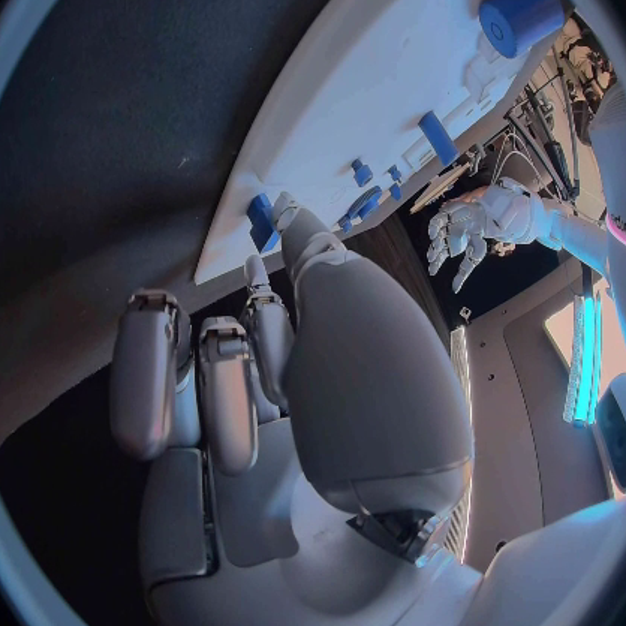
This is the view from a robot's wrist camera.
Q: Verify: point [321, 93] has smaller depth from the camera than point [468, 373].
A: Yes
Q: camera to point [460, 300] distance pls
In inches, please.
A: The camera is 98.6in from point [460, 300].
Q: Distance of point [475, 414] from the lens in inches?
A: Close to 58.0in.
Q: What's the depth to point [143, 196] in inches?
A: Estimated at 2.4in.
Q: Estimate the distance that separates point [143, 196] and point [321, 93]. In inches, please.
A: Just about 3.2in.
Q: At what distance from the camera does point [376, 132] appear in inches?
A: Estimated at 4.2in.
